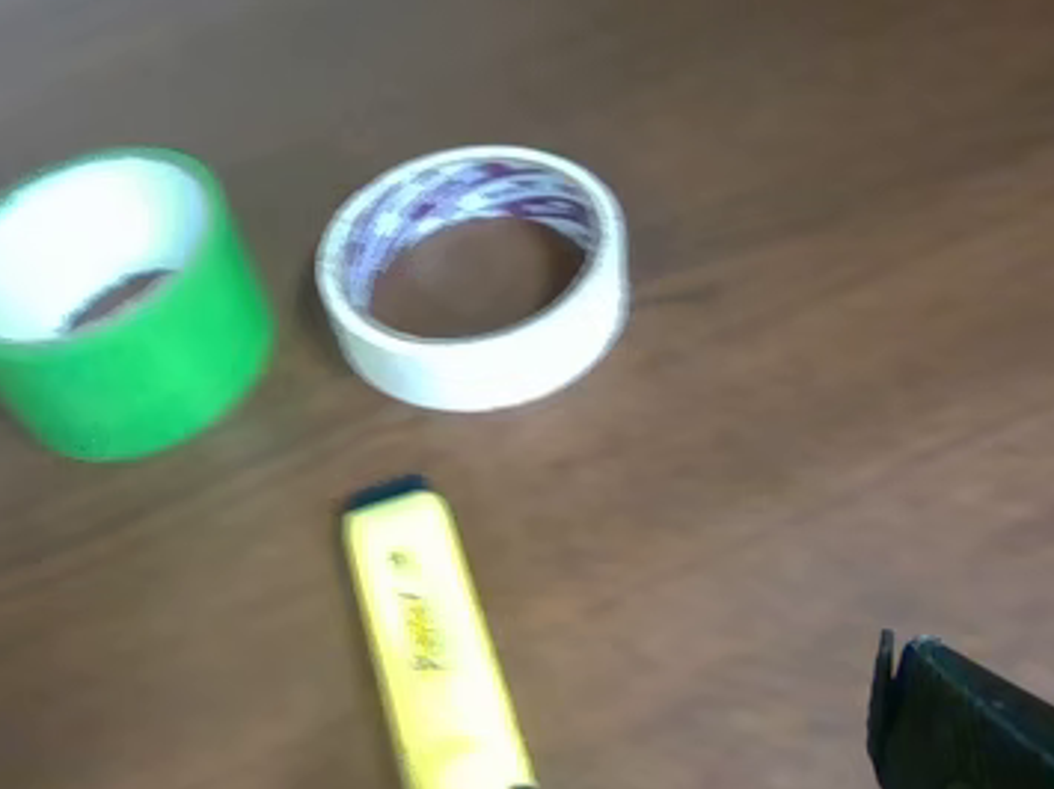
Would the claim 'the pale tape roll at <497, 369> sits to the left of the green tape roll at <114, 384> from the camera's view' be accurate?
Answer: no
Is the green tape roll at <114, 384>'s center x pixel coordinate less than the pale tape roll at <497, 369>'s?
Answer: yes
